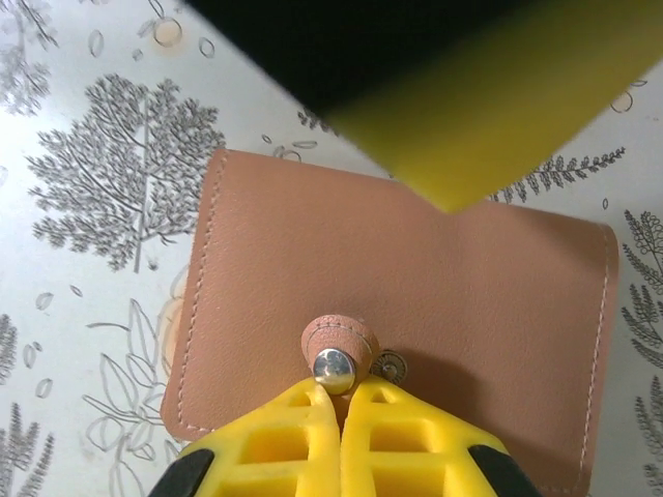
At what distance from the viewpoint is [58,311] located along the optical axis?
4.62 inches

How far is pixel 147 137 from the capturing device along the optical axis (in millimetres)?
123

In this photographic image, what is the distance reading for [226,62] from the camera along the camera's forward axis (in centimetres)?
12.6

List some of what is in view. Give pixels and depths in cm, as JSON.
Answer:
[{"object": "tan-brown leather card holder", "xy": [414, 281], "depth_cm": 9.8}]

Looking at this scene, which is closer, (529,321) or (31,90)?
(529,321)

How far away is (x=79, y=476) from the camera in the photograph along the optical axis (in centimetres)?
11.2

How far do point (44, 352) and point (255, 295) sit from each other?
71 mm

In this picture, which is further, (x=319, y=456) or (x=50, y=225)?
(x=50, y=225)

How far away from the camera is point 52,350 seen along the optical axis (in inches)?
4.57

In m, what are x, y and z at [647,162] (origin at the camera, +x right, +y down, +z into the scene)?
(0.097, -0.027, 0.123)

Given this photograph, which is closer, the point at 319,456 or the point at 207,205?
the point at 319,456

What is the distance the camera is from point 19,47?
126 millimetres

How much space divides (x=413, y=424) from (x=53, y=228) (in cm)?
11.6

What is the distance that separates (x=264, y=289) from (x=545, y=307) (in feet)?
0.223

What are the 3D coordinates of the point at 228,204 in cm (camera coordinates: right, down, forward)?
(-2.6, -1.1, 9.9)

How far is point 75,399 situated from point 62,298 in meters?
0.029

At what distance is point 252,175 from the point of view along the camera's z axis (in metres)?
0.101

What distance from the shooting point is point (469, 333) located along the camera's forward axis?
9.6cm
